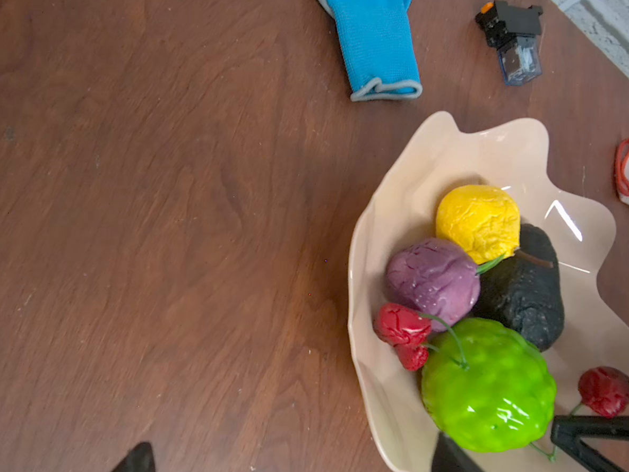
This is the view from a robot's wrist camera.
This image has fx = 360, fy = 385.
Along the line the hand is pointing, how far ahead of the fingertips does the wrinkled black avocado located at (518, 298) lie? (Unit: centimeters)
15 centimeters
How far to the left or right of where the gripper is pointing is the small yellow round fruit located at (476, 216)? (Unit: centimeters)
right: 12 centimeters
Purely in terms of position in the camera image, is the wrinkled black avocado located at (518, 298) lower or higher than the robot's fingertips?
higher
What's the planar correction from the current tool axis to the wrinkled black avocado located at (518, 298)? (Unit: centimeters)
right: 16 centimeters and down: 6 centimeters
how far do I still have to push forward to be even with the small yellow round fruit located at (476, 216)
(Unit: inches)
6 inches
